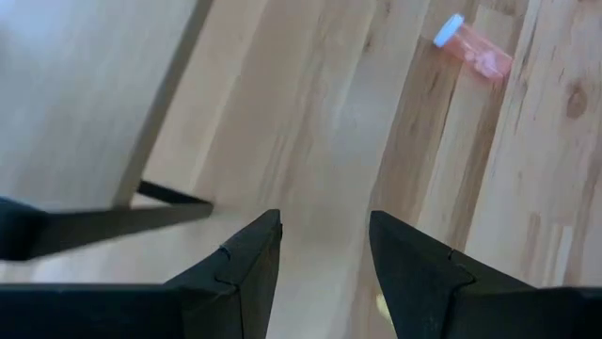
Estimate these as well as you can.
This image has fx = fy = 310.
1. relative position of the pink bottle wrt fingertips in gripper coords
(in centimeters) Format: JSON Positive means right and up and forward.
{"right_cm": 12.4, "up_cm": 7.4, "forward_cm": 19.1}
